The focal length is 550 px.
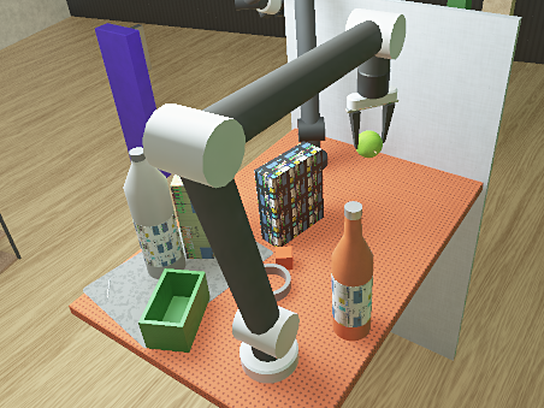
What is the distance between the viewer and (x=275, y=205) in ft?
3.956

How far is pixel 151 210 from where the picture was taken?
1.116m

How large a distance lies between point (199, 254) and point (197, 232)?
66 mm

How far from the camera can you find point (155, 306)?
1.098m

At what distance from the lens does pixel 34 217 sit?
273.3 cm

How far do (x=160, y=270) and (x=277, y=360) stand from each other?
0.363 m

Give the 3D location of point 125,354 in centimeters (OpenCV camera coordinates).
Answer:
(-53.2, 54.7, 202.2)

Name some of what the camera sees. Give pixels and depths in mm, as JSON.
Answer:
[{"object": "bin", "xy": [172, 309], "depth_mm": 1157}, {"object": "bottle", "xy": [153, 216], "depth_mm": 1126}, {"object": "box", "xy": [290, 193], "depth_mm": 1228}]

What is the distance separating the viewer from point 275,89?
2.427ft

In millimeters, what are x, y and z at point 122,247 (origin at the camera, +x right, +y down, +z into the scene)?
(-677, 195, 2500)

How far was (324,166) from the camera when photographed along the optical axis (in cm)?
152.6

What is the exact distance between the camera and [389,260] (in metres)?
1.227

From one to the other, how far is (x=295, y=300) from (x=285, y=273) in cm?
6.3

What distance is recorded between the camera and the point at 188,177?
647 millimetres

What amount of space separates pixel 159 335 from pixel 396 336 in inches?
46.04
